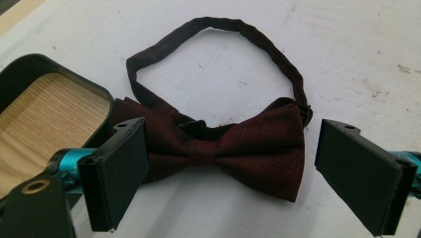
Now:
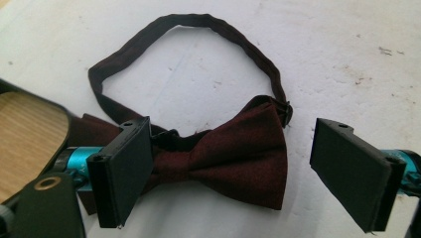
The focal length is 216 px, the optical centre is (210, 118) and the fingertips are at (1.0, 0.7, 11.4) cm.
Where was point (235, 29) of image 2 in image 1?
[264, 36]
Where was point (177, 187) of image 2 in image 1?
[202, 171]
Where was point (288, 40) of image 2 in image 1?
[312, 50]
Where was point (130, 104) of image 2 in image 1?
[161, 94]
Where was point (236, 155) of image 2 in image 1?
[259, 147]
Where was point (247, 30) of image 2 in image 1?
[274, 37]
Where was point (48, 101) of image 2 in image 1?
[89, 84]
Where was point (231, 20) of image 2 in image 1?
[261, 27]
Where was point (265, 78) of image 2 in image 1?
[288, 83]
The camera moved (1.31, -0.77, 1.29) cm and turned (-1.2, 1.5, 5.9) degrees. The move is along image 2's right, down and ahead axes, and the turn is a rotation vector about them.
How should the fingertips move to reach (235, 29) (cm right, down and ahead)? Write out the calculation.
In image 1: (264, 36)
Lens distortion: small
Corrected for the turn = (264, 36) rotated by (1.2, -1.5, -5.9) degrees = (250, 26)
Disparity in x = 250 - 235 = 15 px
Pixels from centre = 250 - 210 = 40 px
Depth = (focal length * move right - pixels from centre * move ahead) / disparity = (216 * 1.31 - 40 * 1.29) / 15 = (282.96 - 51.6) / 15 = 231.36 / 15 = 15.4 cm
Right of the camera = (x - centre x) * depth / focal length = (235 - 210) * 15.4 / 216 = 1.8 cm
Down from the camera = (y - centre y) * depth / focal length = (29 - 118) * 15.4 / 216 = -6.3 cm
From the fingertips = (right, down, depth) - fingertips = (1.8, -6.3, 15.4) - (1.0, 0.7, 11.4) = (0.8, -7.0, 4.0) cm
Between the fingers? no
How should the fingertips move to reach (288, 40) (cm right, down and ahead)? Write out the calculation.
In image 1: (312, 50)
Lens distortion: small
Corrected for the turn = (312, 50) rotated by (1.2, -1.5, -5.9) degrees = (298, 36)
Disparity in x = 298 - 288 = 10 px
Pixels from centre = 298 - 210 = 88 px
Depth = (focal length * move right - pixels from centre * move ahead) / disparity = (216 * 1.31 - 88 * 1.29) / 10 = (282.96 - 113.52) / 10 = 169.44 / 10 = 16.9 cm
Right of the camera = (x - centre x) * depth / focal length = (288 - 210) * 16.9 / 216 = 6.1 cm
Down from the camera = (y - centre y) * depth / focal length = (40 - 118) * 16.9 / 216 = -6.1 cm
From the fingertips = (right, down, depth) - fingertips = (6.1, -6.1, 16.9) - (1.0, 0.7, 11.4) = (5.1, -6.8, 5.5) cm
Between the fingers? no
